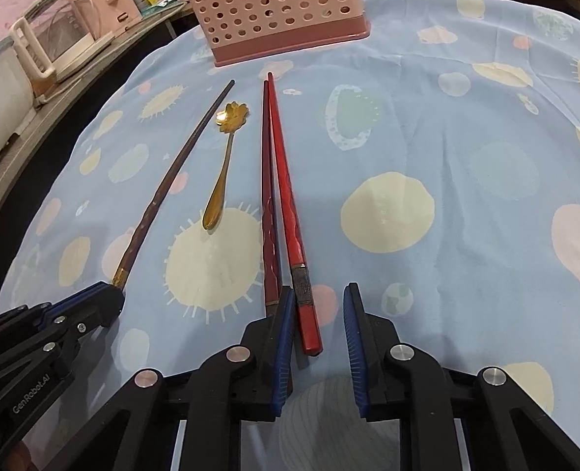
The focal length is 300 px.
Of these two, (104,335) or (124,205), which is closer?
(104,335)

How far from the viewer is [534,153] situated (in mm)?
126

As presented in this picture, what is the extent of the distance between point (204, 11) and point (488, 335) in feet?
1.23

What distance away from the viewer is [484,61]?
184mm

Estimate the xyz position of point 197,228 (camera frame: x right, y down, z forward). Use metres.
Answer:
(-0.055, -0.004, 0.175)

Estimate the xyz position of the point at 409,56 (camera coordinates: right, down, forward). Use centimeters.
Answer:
(9.5, -14.6, 20.3)

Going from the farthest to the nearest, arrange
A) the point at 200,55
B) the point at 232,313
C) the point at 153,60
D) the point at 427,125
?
the point at 153,60 > the point at 200,55 > the point at 427,125 > the point at 232,313

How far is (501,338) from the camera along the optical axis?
0.305 feet

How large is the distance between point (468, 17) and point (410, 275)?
11.78 inches

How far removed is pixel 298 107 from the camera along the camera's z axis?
21.0cm

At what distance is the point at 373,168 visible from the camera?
15.8 centimetres

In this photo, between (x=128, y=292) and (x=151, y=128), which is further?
(x=151, y=128)

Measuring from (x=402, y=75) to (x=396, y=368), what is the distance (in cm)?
20.5

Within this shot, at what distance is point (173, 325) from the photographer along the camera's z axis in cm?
14.5

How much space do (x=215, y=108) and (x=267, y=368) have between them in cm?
23.4

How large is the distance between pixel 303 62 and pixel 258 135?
0.345ft

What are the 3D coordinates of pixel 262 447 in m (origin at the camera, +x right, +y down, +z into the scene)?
(-0.013, 0.086, 0.102)

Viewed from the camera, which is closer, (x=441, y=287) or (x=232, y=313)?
(x=441, y=287)

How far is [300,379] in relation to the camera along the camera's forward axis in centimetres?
11.4

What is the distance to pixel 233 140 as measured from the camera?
21.3cm

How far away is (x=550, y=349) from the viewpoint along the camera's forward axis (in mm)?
81

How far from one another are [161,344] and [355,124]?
0.17m

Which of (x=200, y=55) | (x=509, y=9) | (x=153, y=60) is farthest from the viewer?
(x=153, y=60)
